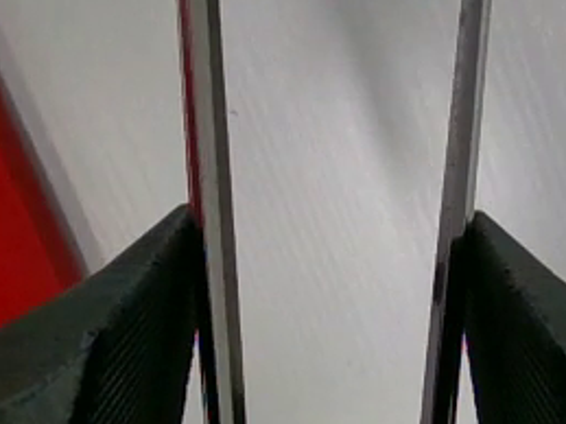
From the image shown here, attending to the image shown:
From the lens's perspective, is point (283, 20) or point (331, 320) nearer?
point (283, 20)

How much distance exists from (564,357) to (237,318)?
19.6cm

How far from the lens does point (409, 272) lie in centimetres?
25.7

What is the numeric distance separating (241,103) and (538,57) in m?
0.083

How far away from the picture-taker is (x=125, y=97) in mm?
250

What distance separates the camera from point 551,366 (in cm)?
8.6

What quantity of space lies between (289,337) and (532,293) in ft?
0.572

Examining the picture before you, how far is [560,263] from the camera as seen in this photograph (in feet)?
0.808

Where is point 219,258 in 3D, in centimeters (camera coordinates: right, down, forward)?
(-1.9, 1.4, 26.8)

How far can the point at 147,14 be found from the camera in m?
0.237

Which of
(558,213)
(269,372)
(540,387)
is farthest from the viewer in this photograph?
(269,372)

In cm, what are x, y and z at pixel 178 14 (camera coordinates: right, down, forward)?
(-2.9, -5.5, 23.5)

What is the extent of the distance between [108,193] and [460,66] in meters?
0.113

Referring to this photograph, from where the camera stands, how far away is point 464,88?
0.227 metres

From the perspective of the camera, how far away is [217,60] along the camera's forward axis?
0.239m

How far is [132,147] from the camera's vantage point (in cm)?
25.7

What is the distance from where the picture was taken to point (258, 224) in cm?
26.0

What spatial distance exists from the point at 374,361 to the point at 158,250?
0.160 m

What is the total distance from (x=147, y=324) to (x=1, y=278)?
0.633ft

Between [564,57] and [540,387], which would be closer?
[540,387]

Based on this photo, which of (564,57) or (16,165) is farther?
(16,165)

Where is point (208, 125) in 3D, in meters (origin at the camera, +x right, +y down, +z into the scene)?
(-0.021, -0.025, 0.248)

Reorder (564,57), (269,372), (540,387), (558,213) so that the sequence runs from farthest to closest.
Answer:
(269,372) → (558,213) → (564,57) → (540,387)
